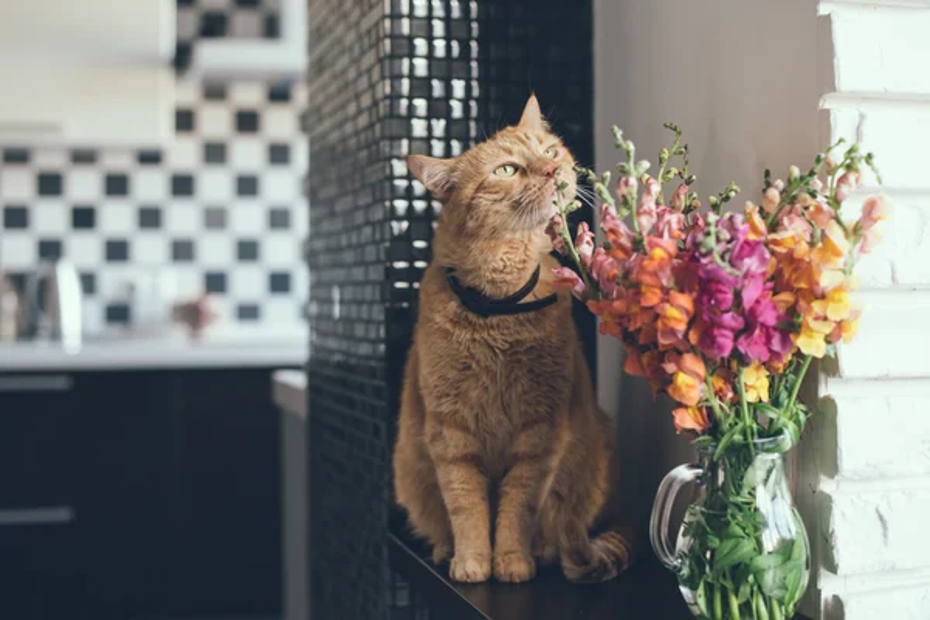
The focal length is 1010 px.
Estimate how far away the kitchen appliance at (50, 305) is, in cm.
325.8
